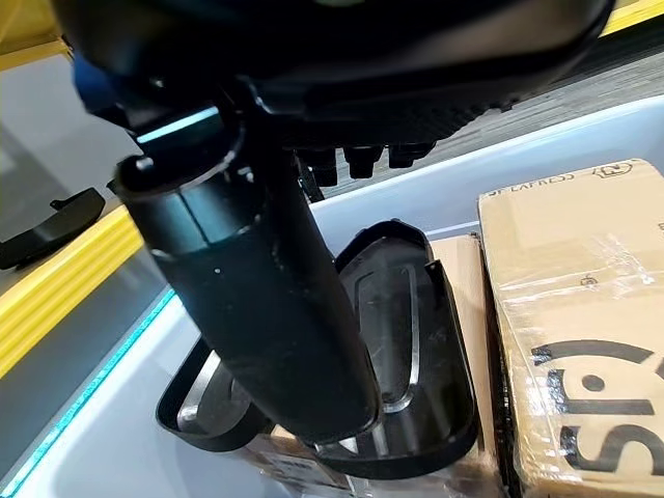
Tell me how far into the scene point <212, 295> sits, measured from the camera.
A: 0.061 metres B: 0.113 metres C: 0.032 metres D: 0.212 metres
A: 0.061 metres
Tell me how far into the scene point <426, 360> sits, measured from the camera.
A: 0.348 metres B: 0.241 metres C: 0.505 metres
B: 0.241 metres
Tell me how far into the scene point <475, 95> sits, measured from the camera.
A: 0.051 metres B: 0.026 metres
A: 0.051 metres
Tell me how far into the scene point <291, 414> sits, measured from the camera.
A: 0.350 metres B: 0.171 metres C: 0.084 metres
C: 0.084 metres
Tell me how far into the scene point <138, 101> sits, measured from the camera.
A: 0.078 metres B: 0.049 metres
B: 0.049 metres
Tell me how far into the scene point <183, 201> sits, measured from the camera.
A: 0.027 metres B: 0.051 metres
B: 0.051 metres
